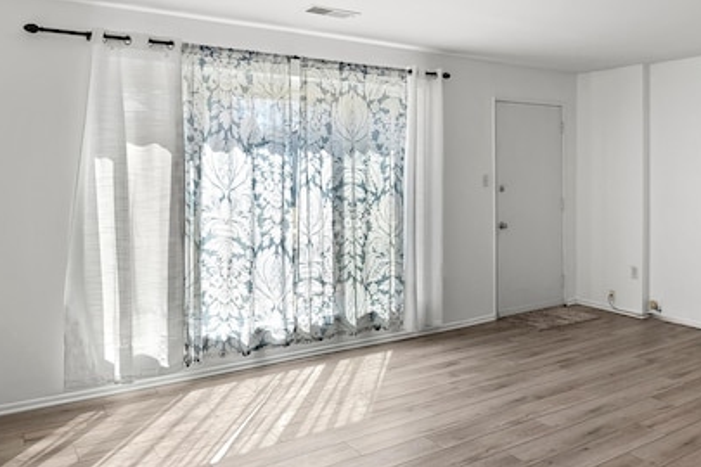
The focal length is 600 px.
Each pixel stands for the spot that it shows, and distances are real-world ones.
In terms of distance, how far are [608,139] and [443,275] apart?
7.61ft

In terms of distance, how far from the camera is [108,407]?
156 inches

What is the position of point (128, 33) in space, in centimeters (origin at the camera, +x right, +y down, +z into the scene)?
(-141, -129, 397)

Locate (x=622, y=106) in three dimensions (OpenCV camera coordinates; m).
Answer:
(2.74, -1.28, 5.75)

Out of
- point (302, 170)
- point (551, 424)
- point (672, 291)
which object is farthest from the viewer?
point (672, 291)

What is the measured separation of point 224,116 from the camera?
4.26 m

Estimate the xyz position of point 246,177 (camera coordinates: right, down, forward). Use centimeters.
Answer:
(-72, -41, 436)

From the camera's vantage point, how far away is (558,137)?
20.0 feet

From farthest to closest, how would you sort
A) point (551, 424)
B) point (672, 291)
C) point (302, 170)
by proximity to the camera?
point (672, 291) > point (302, 170) > point (551, 424)

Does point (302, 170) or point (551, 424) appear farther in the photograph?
point (302, 170)

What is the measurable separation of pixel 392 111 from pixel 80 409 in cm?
303

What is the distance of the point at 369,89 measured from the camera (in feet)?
15.9

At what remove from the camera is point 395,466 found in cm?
301

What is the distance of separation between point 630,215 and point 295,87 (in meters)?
3.56

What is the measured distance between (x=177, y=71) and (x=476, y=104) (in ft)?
8.89

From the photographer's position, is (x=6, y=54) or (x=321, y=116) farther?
(x=321, y=116)

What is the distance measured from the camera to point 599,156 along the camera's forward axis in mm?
6044

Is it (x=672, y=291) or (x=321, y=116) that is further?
(x=672, y=291)

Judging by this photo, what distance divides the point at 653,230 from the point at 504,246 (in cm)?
147

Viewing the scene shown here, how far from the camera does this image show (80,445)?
3.43 m

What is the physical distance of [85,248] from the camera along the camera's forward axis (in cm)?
391

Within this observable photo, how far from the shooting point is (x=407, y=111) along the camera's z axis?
503cm

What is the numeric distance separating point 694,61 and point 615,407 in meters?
3.42
